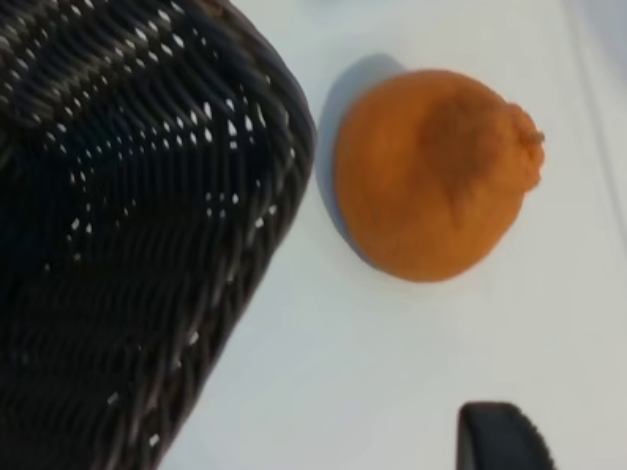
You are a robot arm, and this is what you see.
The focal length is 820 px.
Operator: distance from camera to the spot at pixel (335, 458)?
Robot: about 260 millimeters
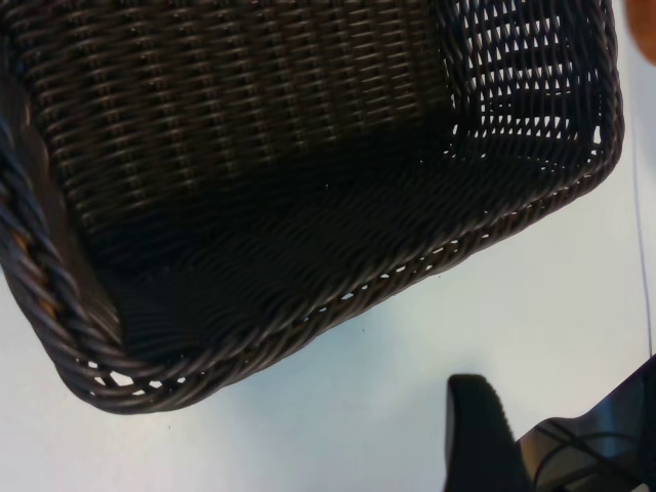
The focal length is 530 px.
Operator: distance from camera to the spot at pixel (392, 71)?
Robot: about 241 millimeters
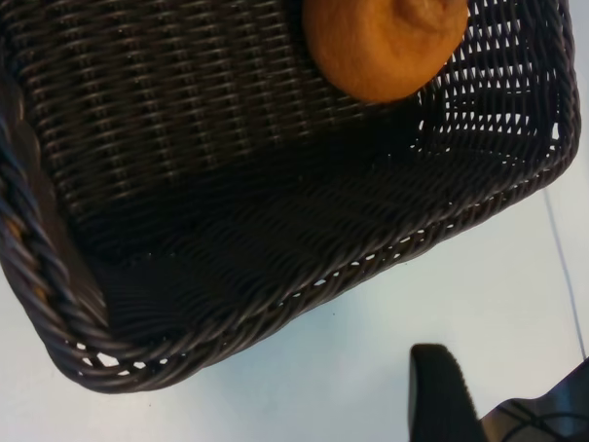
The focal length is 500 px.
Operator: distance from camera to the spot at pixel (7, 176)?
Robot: about 122 millimeters
